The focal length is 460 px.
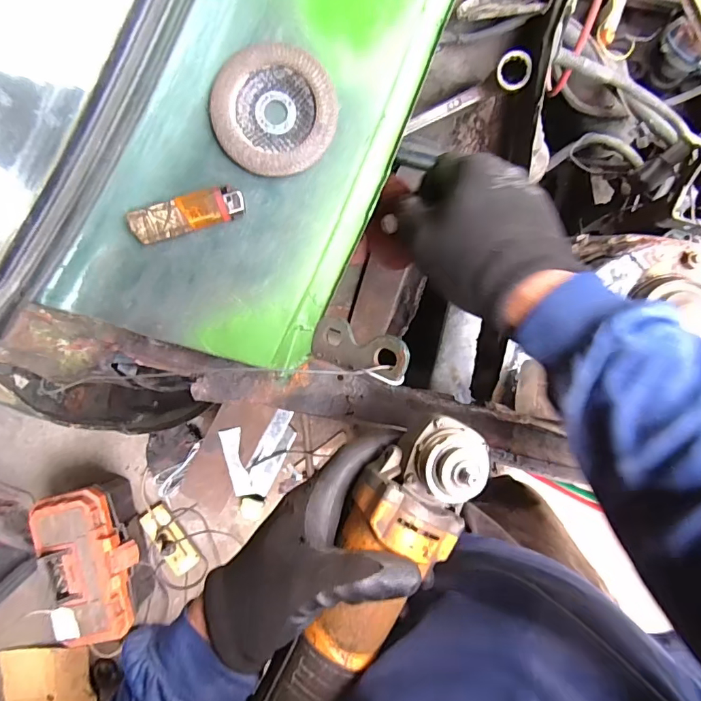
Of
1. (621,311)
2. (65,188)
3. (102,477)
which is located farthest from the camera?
(102,477)

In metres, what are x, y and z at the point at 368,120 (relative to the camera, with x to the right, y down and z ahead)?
(0.013, -0.163, 0.326)

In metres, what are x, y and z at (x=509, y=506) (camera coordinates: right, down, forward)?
(0.258, 0.253, 0.749)

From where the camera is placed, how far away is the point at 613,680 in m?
0.258

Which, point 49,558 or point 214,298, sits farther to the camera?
point 49,558

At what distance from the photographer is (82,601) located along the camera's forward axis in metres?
1.178

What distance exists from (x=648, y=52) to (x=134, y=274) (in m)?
0.743

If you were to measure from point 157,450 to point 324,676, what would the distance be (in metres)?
1.237

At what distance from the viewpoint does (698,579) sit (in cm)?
23.0

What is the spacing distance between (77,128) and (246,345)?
17.5 cm

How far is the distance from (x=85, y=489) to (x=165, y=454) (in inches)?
8.68

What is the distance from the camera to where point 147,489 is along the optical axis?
4.554ft

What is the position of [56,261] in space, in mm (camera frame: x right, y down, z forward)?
(-204, -62, 320)

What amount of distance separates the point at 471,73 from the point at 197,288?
1.063ft

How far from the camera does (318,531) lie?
300mm

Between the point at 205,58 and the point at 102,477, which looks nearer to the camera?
the point at 205,58

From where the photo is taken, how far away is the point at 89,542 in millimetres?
1183

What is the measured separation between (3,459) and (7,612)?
446 millimetres

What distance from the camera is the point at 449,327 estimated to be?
0.446 metres

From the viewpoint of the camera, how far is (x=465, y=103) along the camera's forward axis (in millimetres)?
408

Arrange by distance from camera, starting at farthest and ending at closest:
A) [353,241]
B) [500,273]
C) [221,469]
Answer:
[221,469], [353,241], [500,273]

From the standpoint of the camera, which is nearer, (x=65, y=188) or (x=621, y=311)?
(x=621, y=311)

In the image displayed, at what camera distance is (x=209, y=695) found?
284mm
